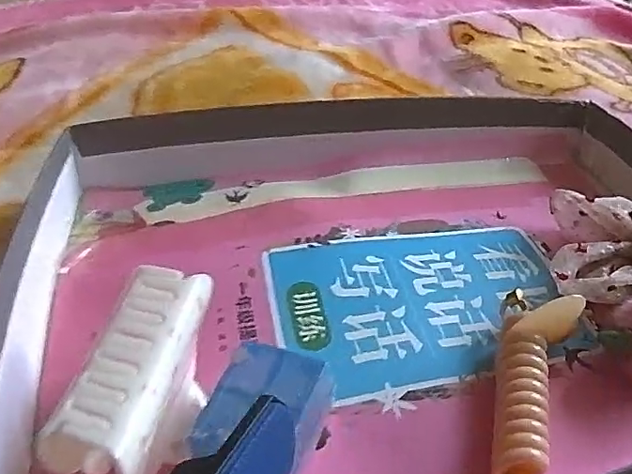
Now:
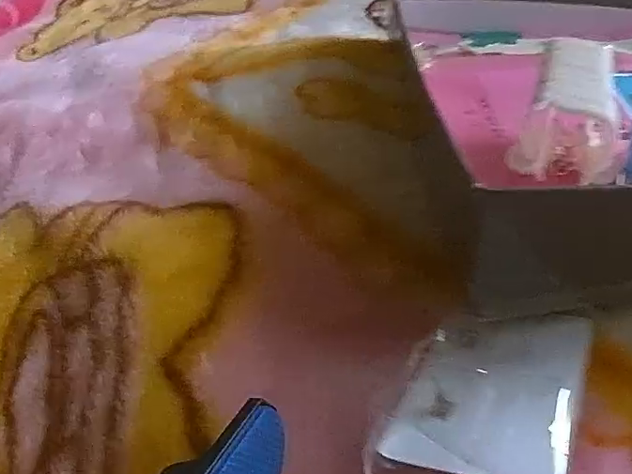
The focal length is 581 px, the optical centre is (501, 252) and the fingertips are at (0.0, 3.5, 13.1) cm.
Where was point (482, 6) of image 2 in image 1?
[169, 153]
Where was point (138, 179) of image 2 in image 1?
out of view
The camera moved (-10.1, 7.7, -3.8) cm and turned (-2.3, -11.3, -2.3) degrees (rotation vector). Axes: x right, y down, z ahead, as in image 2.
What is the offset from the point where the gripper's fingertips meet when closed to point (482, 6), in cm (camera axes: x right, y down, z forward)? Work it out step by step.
Same point in image 1: (169, 153)
Lens distortion: too large to triangulate
Estimated depth: about 31.3 cm
Right of the camera: about -1.1 cm
Down from the camera: about -14.2 cm
From the fingertips = (right, down, depth) - fingertips = (-1.1, -14.2, 31.3) - (0.0, 3.5, 13.1) = (-1.1, -17.7, 18.2) cm
Between the fingers? no
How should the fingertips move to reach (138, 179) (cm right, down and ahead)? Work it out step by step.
Same point in image 1: out of view, so can't triangulate
Estimated depth: about 18.9 cm
Right of the camera: about -13.9 cm
Down from the camera: about -2.8 cm
From the fingertips = (right, down, depth) - fingertips = (-13.9, -2.8, 18.9) - (0.0, 3.5, 13.1) = (-13.9, -6.3, 5.8) cm
Between the fingers? no
